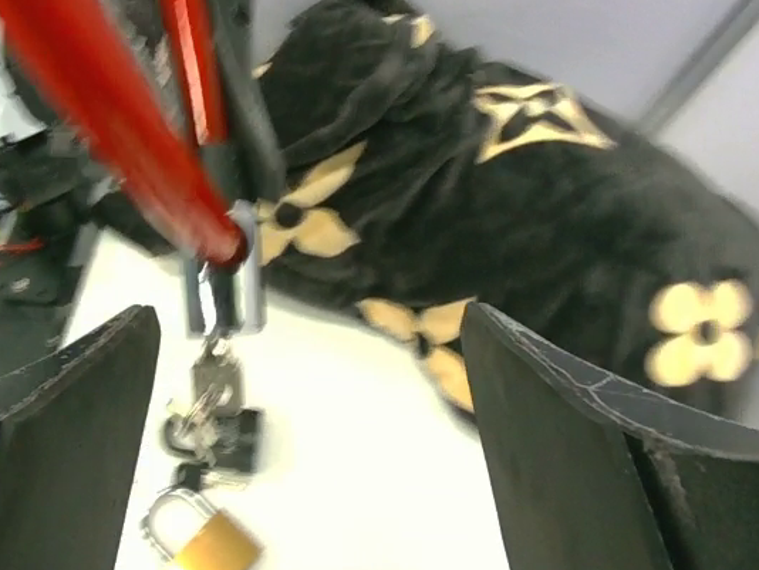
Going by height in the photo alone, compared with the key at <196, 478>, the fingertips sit higher.
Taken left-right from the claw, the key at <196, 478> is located 0.105m left.
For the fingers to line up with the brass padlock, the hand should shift 0.081m left.
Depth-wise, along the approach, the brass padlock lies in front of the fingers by 0.038m.
